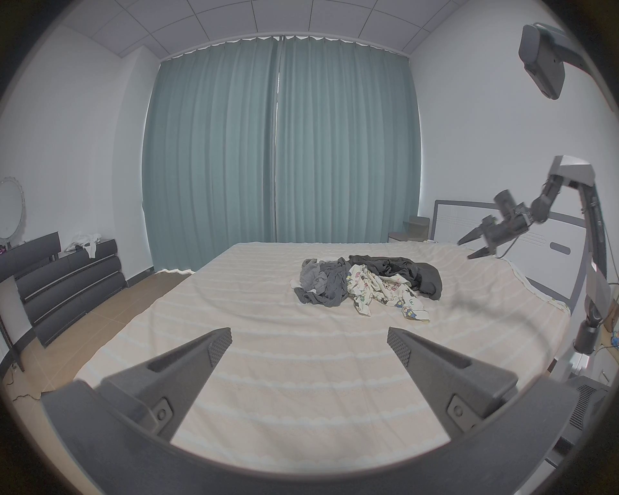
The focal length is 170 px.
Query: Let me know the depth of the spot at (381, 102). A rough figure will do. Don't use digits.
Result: one hundred forty-one centimetres
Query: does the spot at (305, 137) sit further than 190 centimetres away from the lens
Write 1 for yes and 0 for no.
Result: 0
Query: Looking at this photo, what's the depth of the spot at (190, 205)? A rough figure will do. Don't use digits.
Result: one hundred fifty-seven centimetres
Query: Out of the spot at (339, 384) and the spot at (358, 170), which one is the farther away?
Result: the spot at (358, 170)
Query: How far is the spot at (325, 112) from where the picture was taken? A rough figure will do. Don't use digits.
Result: one hundred forty-three centimetres
